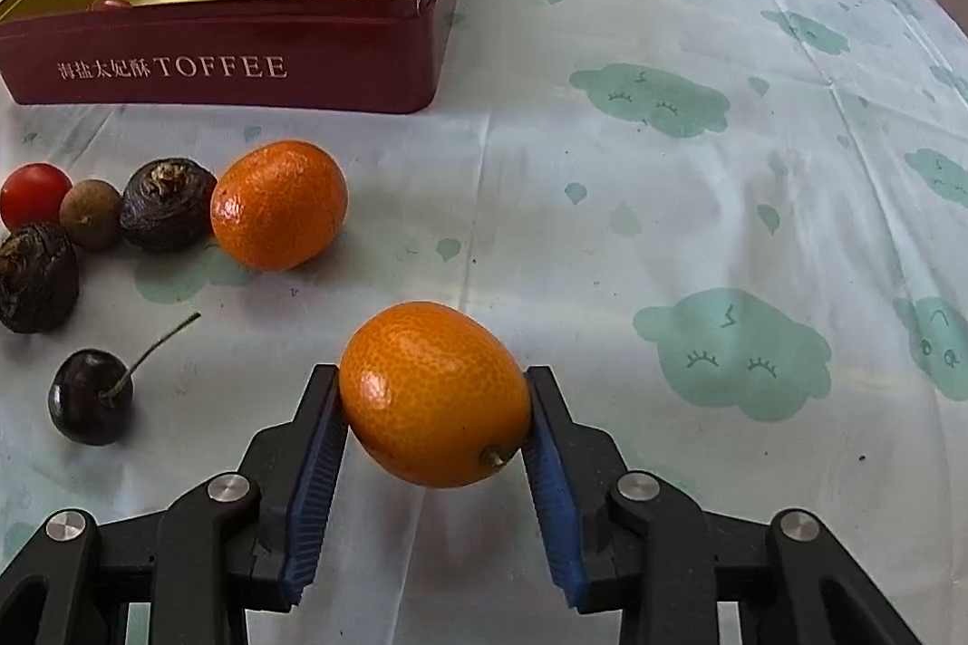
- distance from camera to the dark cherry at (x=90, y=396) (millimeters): 125
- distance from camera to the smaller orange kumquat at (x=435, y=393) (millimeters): 98
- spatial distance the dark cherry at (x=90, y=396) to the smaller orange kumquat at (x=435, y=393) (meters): 0.097
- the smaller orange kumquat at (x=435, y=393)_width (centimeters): 4.0
